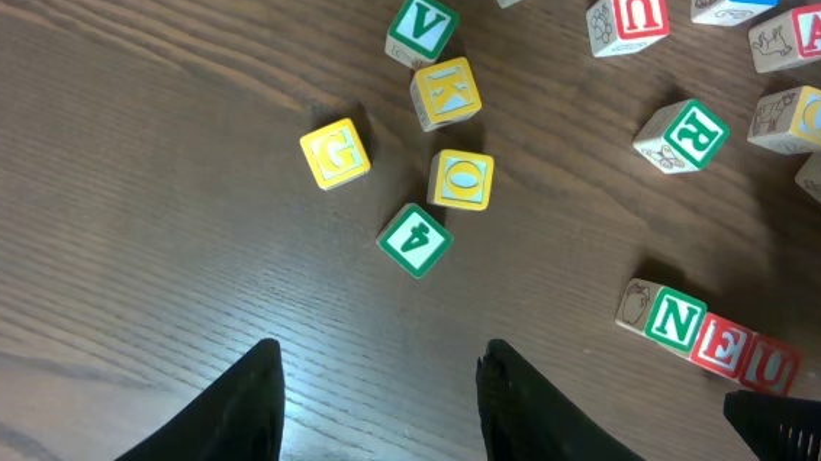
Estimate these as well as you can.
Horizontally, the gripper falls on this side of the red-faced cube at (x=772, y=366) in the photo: left
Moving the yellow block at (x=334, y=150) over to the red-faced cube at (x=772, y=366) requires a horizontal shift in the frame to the right.
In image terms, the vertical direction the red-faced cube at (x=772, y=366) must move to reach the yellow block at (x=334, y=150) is up.
